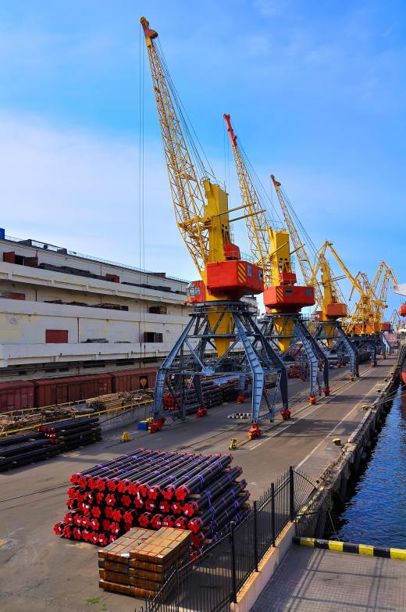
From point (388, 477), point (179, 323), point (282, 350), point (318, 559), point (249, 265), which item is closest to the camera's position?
point (318, 559)

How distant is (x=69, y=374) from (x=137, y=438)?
1668cm

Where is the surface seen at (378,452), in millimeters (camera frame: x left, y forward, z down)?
(-13484, 33156, 11231)

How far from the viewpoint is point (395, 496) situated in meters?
22.7

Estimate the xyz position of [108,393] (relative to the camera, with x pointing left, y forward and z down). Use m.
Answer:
(10.03, 45.97, 9.33)

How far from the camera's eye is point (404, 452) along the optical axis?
3216 cm

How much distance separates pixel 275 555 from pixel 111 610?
4.60 metres

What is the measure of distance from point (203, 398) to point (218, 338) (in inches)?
309

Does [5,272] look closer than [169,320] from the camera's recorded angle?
Yes

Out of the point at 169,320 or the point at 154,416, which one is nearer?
the point at 154,416

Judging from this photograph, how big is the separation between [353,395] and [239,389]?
43.0 feet

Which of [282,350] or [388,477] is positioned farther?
[282,350]

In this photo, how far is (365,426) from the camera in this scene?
31516mm

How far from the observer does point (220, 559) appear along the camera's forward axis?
1227 cm

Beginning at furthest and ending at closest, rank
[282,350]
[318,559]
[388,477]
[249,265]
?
[282,350]
[249,265]
[388,477]
[318,559]

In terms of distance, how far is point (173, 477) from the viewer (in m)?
14.1

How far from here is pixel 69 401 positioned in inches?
1618

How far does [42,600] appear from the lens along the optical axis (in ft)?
35.2

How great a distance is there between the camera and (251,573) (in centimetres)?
1103

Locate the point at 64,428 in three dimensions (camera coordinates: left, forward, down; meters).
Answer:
(8.70, 27.05, 7.69)

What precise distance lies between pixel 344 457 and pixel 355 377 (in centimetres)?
5020

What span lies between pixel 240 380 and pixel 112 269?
21761 millimetres

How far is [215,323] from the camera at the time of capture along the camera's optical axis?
3628 cm
